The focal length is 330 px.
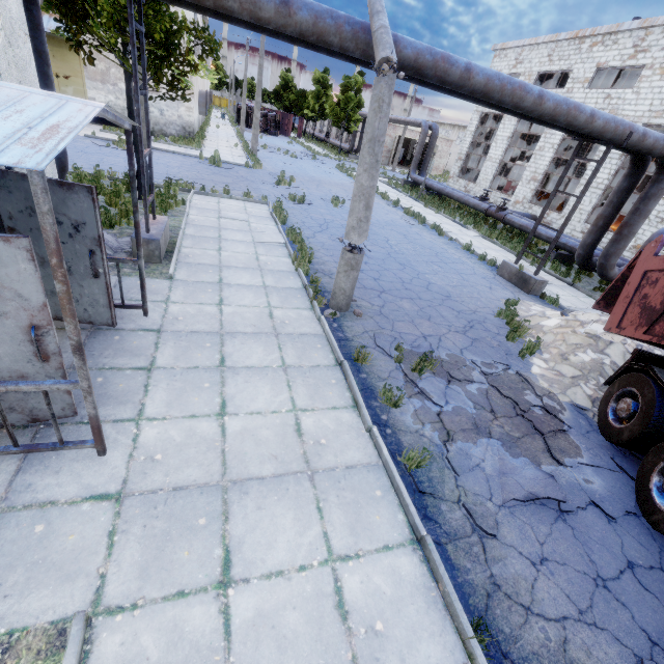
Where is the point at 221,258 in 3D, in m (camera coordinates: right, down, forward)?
(-2.92, -1.93, 8.77)

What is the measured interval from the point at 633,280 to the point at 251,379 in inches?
283

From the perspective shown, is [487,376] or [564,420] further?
[487,376]

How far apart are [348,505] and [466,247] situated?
557 inches

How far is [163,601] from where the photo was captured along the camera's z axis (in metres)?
2.78

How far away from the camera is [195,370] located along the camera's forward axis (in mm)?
5113

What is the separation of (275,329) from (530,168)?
25257 mm

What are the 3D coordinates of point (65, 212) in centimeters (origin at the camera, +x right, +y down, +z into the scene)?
(-353, -159, 440)

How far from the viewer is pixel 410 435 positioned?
4953 mm

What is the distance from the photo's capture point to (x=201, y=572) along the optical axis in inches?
118

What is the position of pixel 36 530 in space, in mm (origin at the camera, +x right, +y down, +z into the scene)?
(-2667, 1795, 3000)

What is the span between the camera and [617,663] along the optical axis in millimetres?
3105

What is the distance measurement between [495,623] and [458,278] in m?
10.1

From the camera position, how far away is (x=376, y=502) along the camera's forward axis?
3934 mm

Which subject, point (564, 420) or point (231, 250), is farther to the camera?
point (231, 250)

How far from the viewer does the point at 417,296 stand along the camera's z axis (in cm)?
951

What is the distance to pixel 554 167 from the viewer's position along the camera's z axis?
33562mm

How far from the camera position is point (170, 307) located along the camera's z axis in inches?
252

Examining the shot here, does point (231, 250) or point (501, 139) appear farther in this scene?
point (501, 139)

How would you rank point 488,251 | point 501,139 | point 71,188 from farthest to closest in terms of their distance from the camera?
point 501,139
point 488,251
point 71,188

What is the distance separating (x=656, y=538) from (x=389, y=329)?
514 cm

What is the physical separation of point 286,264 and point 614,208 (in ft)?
39.8

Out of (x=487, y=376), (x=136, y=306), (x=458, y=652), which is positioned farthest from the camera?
(x=487, y=376)
